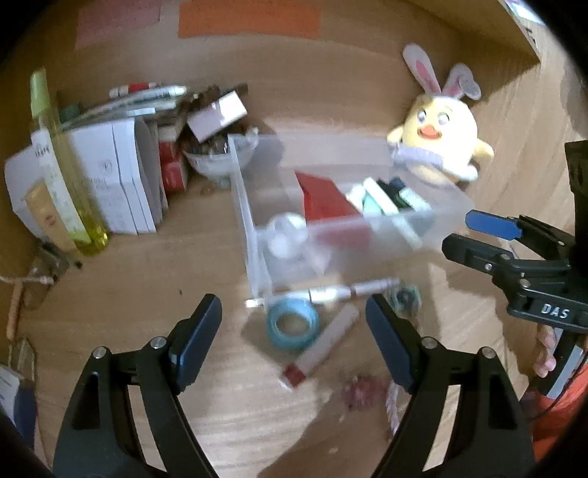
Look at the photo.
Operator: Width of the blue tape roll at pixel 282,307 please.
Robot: 3.9 cm wide.
